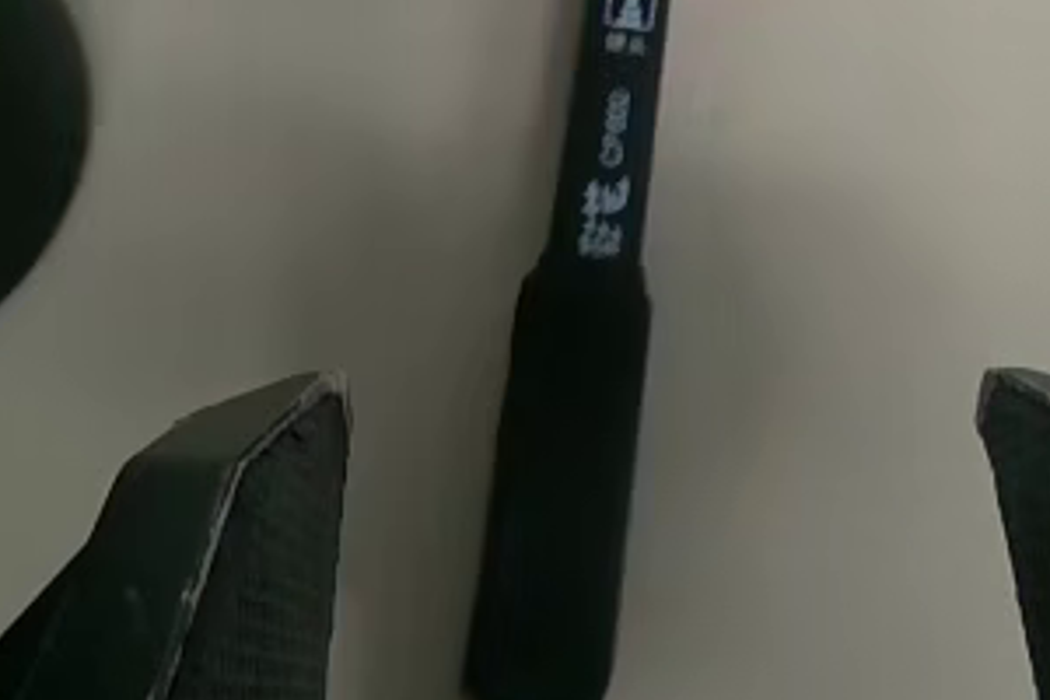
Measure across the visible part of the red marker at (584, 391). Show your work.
Actual span ≈ 1.3 cm
Edge pixels: (509, 382), (638, 399)
Span in pixels = √((638 − 509)² + (399 − 382)²) = 130 px
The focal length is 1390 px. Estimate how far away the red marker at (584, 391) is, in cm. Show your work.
Depth = focal length × actual span ÷ span in pixels = 1390 × 1.3 ÷ 130 = 13.9 cm
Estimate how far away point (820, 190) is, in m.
0.149
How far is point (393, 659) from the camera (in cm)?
13.2
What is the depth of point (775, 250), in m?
0.146
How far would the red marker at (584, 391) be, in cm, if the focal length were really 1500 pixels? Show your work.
Depth = focal length × actual span ÷ span in pixels = 1500 × 1.3 ÷ 130 = 15.0 cm
